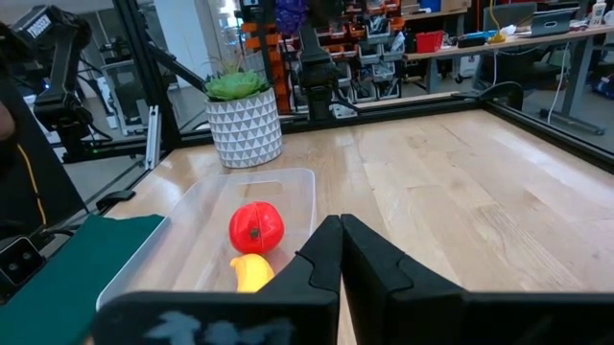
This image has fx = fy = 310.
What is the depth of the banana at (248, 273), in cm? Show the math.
True span ~ 3.1 cm
Endpoints: (237, 276), (270, 268)
Span in pixels = sqrt((270 - 237)**2 + (276 - 268)**2) = 34 px
Distance = focal length * true span / span in pixels = 310 * 3.1 / 34 = 28.3 cm
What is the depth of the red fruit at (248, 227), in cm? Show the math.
True span ~ 5.5 cm
Endpoints: (229, 227), (283, 227)
Span in pixels = 283 - 229 = 54 px
Distance = focal length * true span / span in pixels = 310 * 5.5 / 54 = 31.6 cm
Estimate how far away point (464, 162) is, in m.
0.477
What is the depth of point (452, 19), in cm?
346.3
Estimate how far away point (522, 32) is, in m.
2.300
